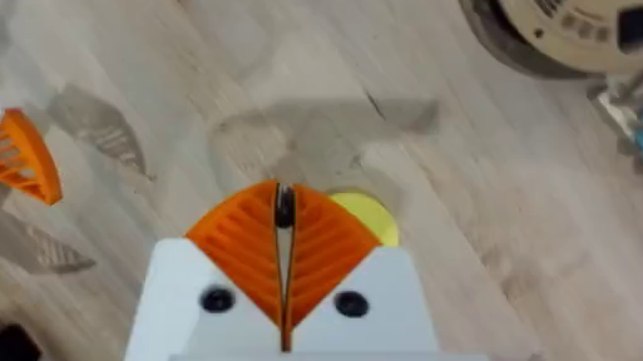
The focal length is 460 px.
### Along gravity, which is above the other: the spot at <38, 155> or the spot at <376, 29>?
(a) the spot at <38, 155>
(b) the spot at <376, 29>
(a) the spot at <38, 155>

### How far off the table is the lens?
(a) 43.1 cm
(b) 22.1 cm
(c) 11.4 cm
(a) 43.1 cm

